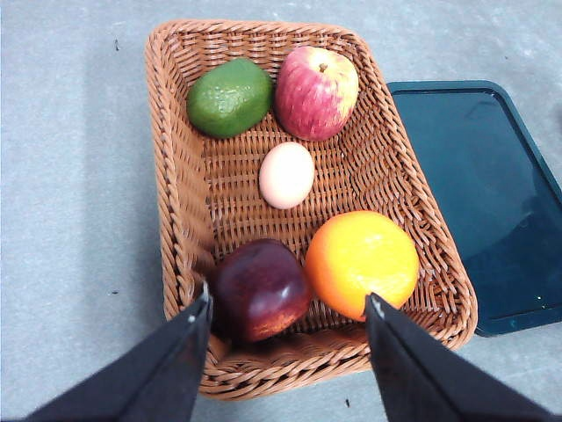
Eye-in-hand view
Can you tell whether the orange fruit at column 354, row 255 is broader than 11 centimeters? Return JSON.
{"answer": false}
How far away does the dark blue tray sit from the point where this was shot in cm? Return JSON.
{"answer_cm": 39.5}
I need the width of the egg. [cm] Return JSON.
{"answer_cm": 4.3}
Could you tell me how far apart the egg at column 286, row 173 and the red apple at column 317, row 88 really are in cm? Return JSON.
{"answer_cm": 7.2}
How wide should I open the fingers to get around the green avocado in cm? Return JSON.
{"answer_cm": 5.2}
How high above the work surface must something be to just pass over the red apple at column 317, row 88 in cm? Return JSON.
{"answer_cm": 8.1}
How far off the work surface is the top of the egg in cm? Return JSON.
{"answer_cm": 5.1}
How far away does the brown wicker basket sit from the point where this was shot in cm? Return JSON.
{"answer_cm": 32.1}
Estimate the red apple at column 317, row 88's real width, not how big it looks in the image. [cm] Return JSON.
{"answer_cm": 6.6}
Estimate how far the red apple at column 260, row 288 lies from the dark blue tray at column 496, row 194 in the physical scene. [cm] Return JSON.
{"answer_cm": 27.9}
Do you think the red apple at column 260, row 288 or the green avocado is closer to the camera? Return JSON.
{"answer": "red apple"}
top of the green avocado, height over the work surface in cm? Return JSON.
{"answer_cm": 6.8}
